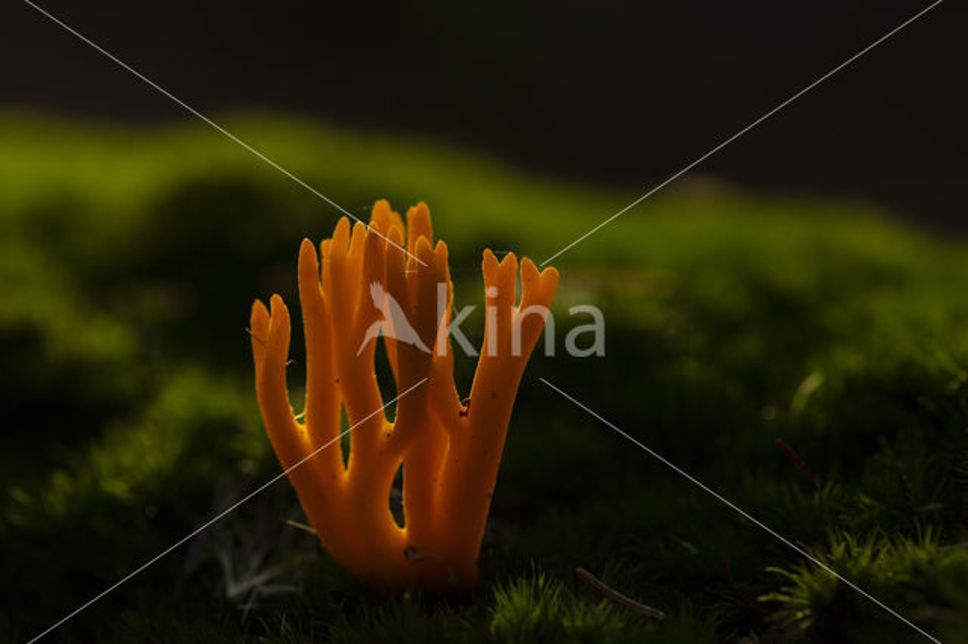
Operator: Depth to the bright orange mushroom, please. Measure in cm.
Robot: 15.6 cm
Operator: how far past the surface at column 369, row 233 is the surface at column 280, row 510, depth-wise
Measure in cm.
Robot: 4.6 cm
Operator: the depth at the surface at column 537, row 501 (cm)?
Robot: 19.5 cm
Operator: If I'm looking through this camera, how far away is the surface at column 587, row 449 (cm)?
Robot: 20.3 cm
